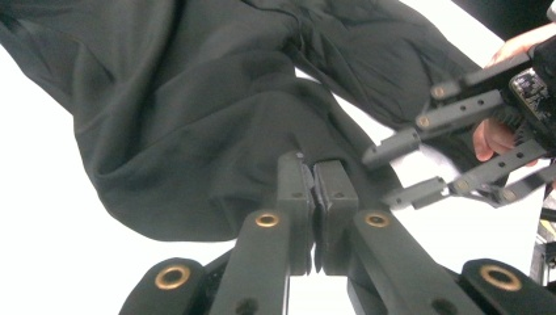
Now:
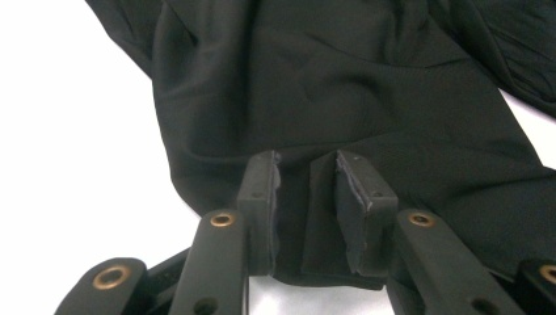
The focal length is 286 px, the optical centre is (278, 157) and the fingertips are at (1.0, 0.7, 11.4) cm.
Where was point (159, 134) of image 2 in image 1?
[82, 166]
